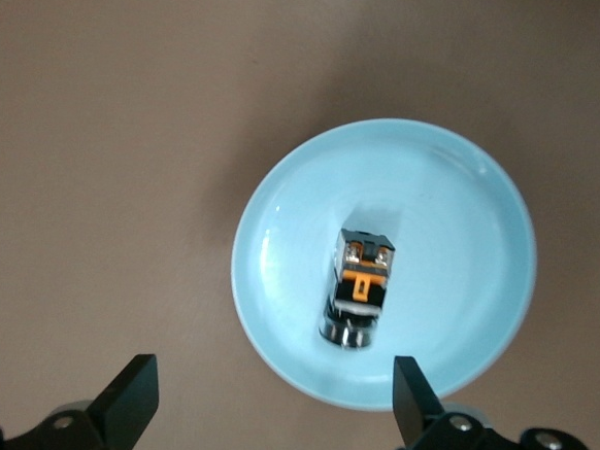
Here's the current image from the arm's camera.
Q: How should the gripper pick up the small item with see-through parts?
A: Gently, by its sides.
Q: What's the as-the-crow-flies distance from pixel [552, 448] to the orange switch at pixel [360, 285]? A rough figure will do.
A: The distance is about 14 cm.
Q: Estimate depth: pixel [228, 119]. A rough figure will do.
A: Around 25 cm.
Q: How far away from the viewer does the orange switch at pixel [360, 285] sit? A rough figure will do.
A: 23 cm, roughly.
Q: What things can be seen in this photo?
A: A light blue plate holding a small black, orange and clear device, on a brown surface, with two black gripper fingers at the bottom.
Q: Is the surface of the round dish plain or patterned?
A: Plain
